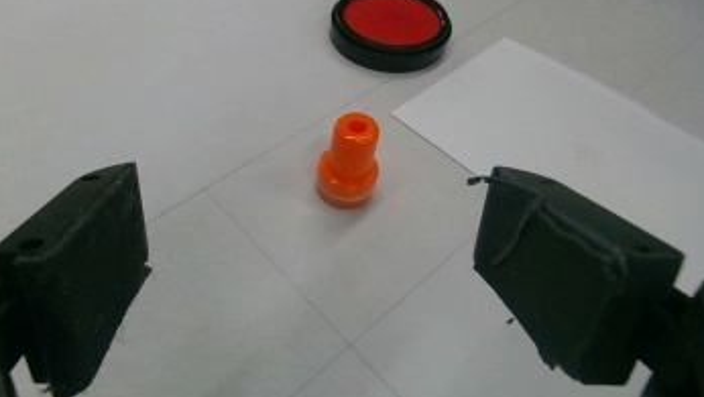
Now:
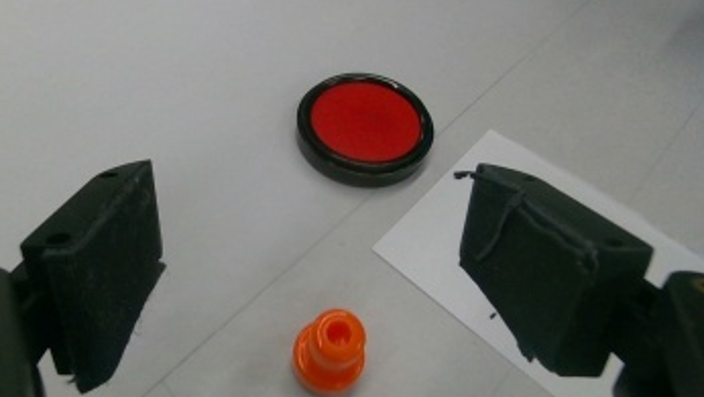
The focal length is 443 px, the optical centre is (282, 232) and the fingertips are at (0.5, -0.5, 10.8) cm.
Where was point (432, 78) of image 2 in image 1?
out of view
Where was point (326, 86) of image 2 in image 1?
out of view
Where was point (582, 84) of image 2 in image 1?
[595, 9]
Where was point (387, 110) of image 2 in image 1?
[411, 11]
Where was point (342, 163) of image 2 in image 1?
[371, 47]
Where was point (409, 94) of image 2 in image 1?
[430, 0]
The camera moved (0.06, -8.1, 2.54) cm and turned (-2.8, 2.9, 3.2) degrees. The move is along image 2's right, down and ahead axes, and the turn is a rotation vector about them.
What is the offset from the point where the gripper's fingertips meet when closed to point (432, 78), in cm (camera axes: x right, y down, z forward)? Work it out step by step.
Same point in image 1: out of view, so can't triangulate
Depth by eye ≈ 25.7 cm
Right of the camera = (x − centre x) × depth / focal length = (432 − 282) × 25.7 / 443 = 8.7 cm
Down from the camera = (y − centre y) × depth / focal length = (78 − 232) × 25.7 / 443 = -8.9 cm
Offset = (right, down, depth) − fingertips = (8.7, -8.9, 25.7) − (0.5, -0.5, 10.8) = (8.2, -8.4, 14.9) cm
Is that point where the fingertips would close? no
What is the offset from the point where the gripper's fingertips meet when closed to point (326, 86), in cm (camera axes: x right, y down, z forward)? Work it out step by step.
Same point in image 1: out of view, so can't triangulate
Depth by eye ≈ 23.1 cm
Right of the camera = (x − centre x) × depth / focal length = (326 − 282) × 23.1 / 443 = 2.3 cm
Down from the camera = (y − centre y) × depth / focal length = (86 − 232) × 23.1 / 443 = -7.6 cm
Offset = (right, down, depth) − fingertips = (2.3, -7.6, 23.1) − (0.5, -0.5, 10.8) = (1.8, -7.1, 12.3) cm
Is that point where the fingertips would close? no
